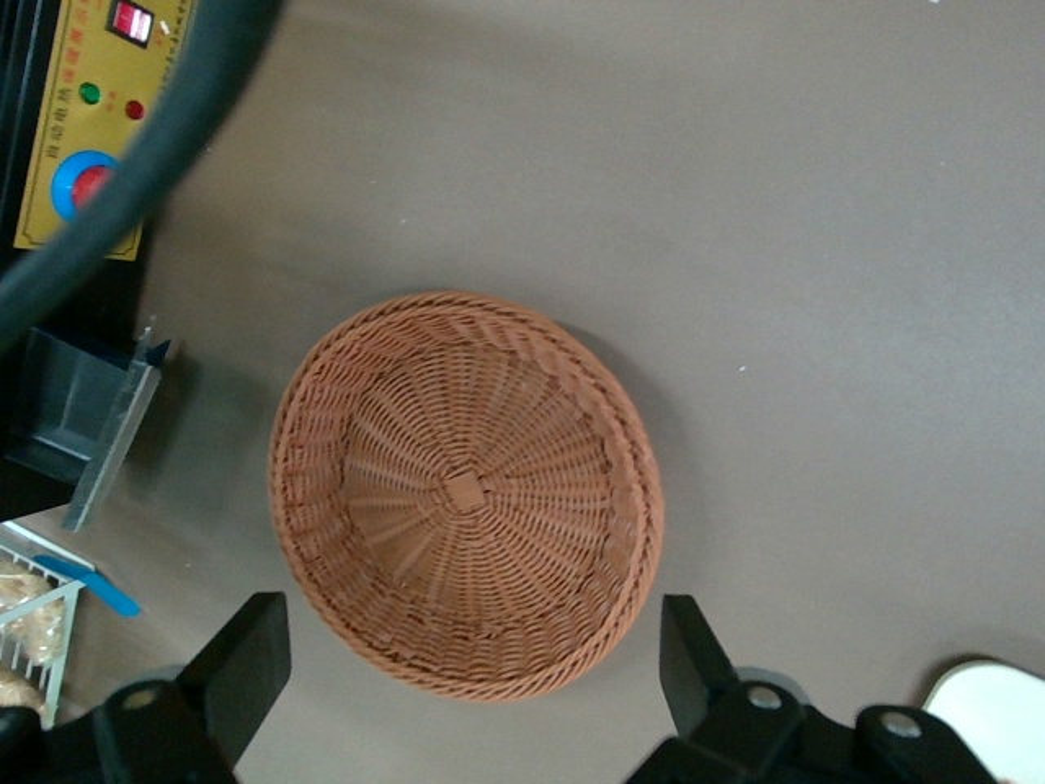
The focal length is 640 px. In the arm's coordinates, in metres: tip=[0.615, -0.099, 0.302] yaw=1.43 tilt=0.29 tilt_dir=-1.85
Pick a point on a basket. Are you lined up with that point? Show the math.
Basket: pixel (466, 482)
Going straight down, the gripper lands at: (616, 437)
Offset right in the picture ≈ -0.117 m
Offset up in the picture ≈ -0.047 m
Picture right, in the arm's axes = (cos(yaw), sin(yaw)) = (cos(1.43), sin(1.43)) = (0.140, 0.990)
Picture up, in the arm's axes = (-sin(yaw), cos(yaw)) = (-0.990, 0.140)
Move = offset right · picture right + offset up · picture up = -0.117 · (0.140, 0.990) + (-0.047) · (-0.990, 0.140) = (0.030, -0.122) m
Target = tip + move = (0.615, -0.099) + (0.030, -0.122) = (0.645, -0.221) m
Distance to move = √(0.030² + (-0.122)²) = 0.126 m
Lined up (within 0.02 m)? 0.126 ≥ 0.02, so no
